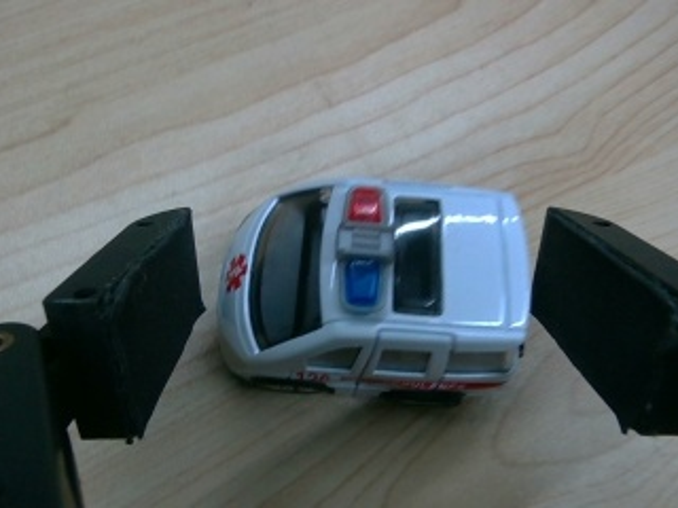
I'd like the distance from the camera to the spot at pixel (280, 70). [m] 0.139 m.
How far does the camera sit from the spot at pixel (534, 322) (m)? Roughly 0.104 m.
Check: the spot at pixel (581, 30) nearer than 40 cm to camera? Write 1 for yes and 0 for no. 1
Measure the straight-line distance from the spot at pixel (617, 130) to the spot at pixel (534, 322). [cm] Close to 7.0 cm.
